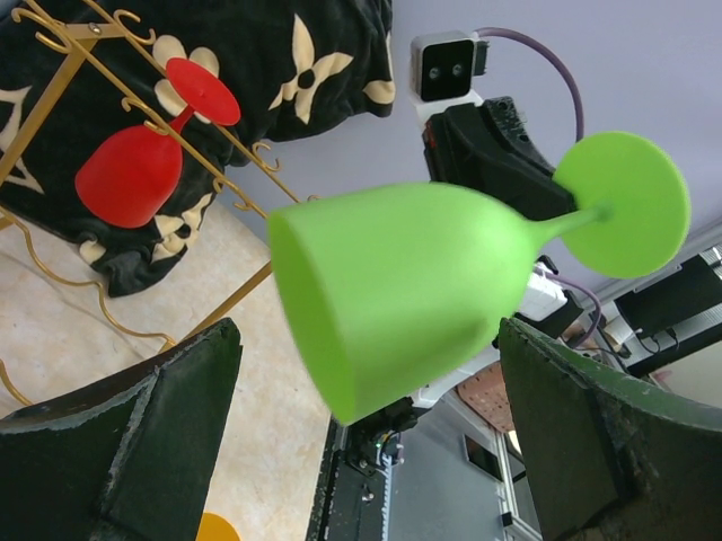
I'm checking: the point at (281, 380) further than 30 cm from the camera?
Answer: yes
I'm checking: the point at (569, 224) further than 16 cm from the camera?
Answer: yes
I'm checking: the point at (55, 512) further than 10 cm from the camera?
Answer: no
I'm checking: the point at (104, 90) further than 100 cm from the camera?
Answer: no
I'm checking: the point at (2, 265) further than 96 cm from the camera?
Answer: no
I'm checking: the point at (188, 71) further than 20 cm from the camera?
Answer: yes
